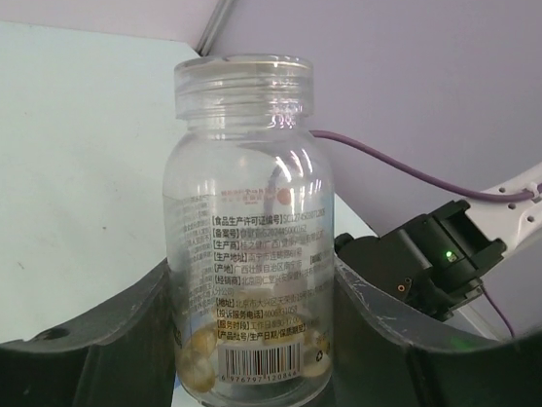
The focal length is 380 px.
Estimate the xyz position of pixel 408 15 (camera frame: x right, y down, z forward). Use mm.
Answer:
(267, -367, 747)

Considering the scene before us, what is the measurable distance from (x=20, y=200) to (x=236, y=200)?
43.3 cm

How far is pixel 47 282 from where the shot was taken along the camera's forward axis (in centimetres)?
38.2

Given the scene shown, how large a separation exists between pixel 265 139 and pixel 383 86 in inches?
30.62

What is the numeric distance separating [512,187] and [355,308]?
323mm

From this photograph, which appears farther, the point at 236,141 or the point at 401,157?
the point at 401,157

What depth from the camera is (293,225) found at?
10.1 cm

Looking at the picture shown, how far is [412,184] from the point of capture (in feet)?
2.708

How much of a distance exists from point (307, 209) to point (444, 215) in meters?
0.272

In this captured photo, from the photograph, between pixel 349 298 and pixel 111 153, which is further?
pixel 111 153

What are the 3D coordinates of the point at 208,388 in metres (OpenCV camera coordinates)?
(-0.017, 0.050, 0.101)

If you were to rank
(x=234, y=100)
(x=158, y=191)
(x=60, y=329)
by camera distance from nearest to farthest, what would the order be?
(x=60, y=329) < (x=234, y=100) < (x=158, y=191)

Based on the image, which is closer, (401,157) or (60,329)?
(60,329)

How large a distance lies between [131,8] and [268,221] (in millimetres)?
847

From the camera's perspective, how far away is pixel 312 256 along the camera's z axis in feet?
0.348

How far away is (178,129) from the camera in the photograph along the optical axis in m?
0.689

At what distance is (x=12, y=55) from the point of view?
585 millimetres

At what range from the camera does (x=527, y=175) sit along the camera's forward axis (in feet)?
1.152

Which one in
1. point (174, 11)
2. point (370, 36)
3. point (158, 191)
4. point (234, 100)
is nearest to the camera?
point (234, 100)

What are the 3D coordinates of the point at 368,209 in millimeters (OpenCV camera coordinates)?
(226, 15, 891)

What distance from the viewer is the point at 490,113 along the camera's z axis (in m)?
0.717

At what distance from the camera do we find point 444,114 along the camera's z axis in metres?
0.759

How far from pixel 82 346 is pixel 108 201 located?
1.544 feet
